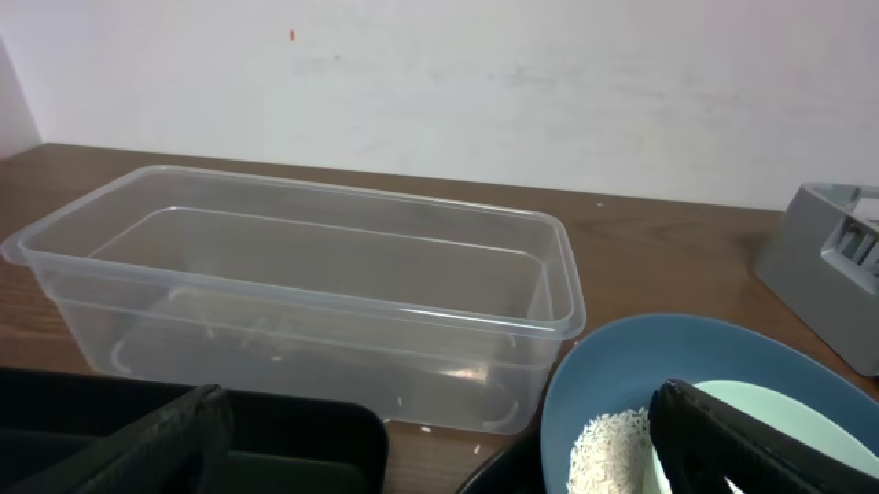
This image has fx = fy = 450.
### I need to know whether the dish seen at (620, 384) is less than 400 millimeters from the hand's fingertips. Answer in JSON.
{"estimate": true}

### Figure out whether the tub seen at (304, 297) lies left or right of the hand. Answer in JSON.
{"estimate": "left"}

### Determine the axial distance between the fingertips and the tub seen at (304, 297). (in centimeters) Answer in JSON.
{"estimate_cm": 12}

